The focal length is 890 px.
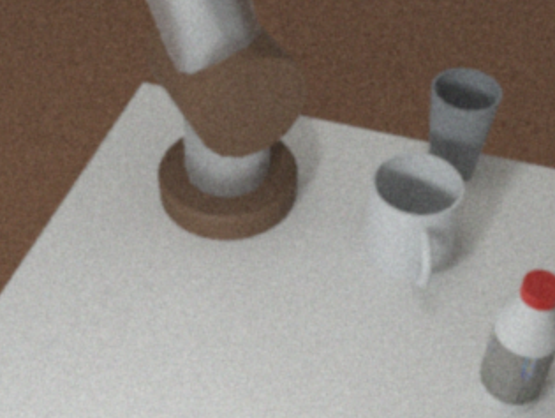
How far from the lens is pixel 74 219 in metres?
0.90

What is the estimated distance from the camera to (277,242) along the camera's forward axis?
88.1 centimetres

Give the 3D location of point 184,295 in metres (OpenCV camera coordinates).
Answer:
(-0.087, 0.080, 0.834)

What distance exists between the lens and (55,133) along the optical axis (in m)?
1.98

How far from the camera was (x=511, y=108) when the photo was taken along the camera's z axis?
6.776 ft

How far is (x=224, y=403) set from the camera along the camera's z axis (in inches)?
29.85

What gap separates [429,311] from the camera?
827mm

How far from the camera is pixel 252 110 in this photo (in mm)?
778

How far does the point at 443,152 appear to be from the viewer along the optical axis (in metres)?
0.91

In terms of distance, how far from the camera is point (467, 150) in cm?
89.8
